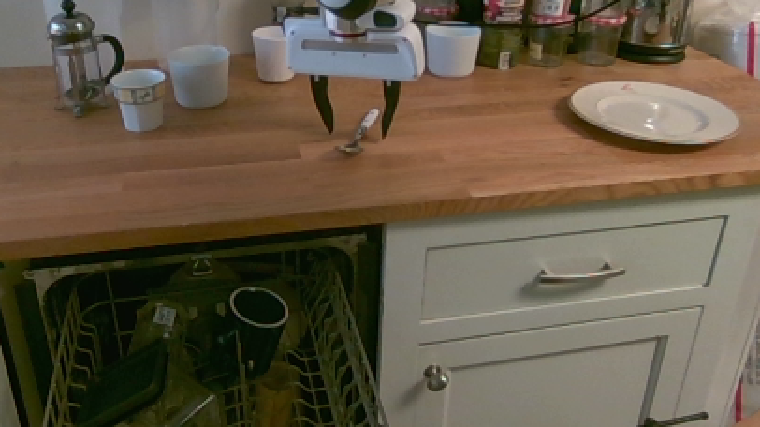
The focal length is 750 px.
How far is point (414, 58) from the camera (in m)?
1.009
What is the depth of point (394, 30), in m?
0.997
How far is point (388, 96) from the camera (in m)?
1.063
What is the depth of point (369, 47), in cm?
103.3
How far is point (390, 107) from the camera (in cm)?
107.0
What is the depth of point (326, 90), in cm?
109.6
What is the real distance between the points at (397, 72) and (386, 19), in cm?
8.2
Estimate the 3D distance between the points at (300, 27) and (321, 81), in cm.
8.7
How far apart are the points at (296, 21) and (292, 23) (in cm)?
0.6
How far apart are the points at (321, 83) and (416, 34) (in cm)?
16.3
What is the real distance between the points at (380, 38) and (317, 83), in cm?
13.2
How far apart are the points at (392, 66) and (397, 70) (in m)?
0.009
